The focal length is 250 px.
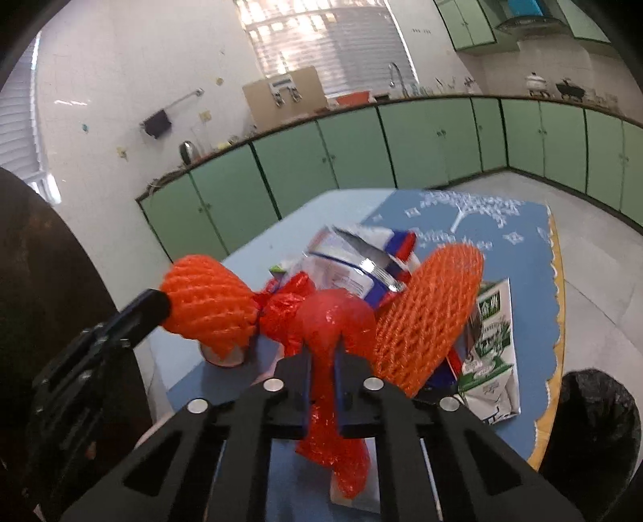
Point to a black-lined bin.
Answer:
(591, 434)

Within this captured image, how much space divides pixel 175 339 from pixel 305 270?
0.250 metres

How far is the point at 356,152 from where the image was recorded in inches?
59.90

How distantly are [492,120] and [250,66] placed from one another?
2.173 metres

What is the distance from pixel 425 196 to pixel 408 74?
2.249m

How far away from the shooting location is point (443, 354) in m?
0.135

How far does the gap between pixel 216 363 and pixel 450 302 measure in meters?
0.236

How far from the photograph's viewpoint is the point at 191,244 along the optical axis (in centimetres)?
158.1

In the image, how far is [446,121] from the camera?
147.2 centimetres

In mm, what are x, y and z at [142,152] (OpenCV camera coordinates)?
(-1495, -1006, 1461)

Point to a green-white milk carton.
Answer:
(490, 353)

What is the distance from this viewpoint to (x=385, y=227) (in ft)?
1.260

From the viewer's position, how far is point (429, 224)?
349 millimetres

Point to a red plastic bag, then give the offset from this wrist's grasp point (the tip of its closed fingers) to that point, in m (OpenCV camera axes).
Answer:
[334,321], offset (0.005, -0.014, -0.019)

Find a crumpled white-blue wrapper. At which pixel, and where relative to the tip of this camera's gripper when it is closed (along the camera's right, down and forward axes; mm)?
(354, 257), offset (25, -49, 64)

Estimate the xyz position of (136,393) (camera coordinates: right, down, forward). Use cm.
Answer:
(-74.8, 48.5, 69.6)

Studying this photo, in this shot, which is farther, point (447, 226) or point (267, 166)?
point (267, 166)

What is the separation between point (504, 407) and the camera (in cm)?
10.2

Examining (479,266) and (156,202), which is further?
(156,202)

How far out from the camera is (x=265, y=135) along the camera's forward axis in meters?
1.353
